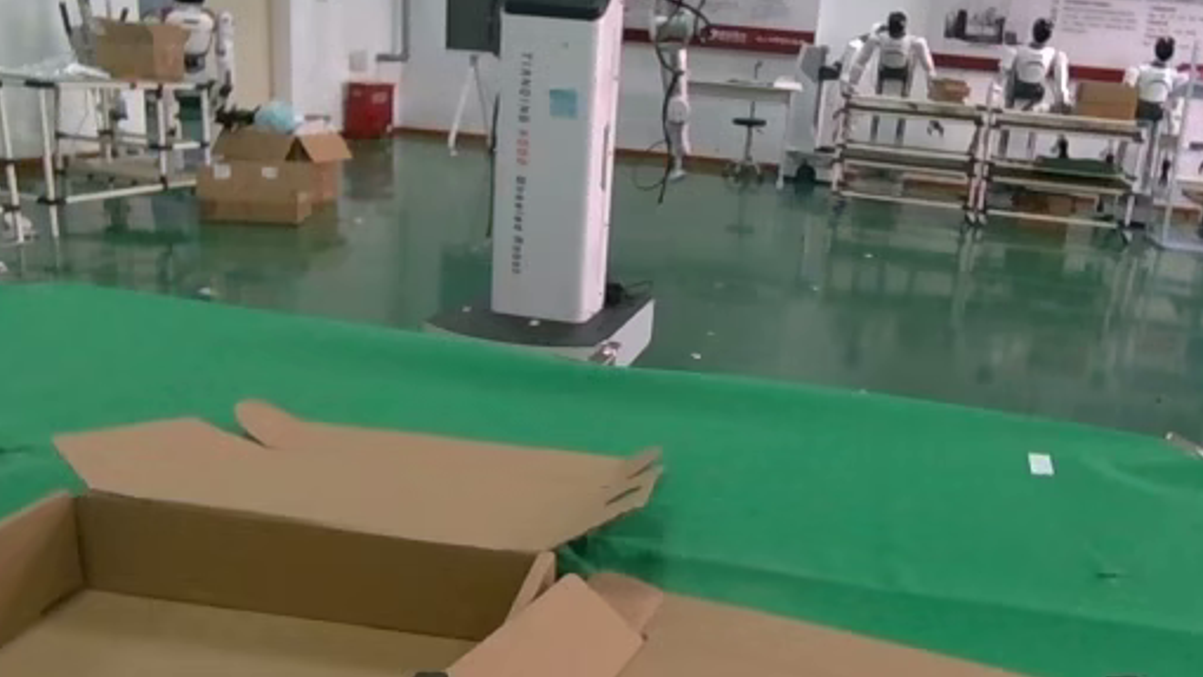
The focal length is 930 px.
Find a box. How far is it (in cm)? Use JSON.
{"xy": [130, 50], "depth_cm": 470.6}
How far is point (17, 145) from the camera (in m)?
4.484
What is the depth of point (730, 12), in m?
6.526
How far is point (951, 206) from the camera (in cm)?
614.0
